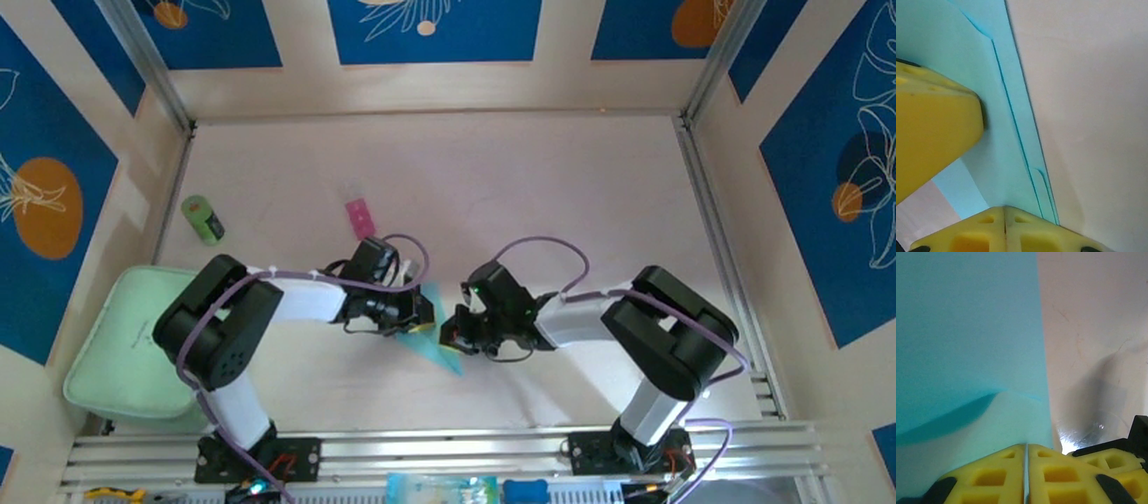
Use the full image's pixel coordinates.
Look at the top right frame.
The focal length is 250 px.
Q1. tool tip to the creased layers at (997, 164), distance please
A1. 0.023 m

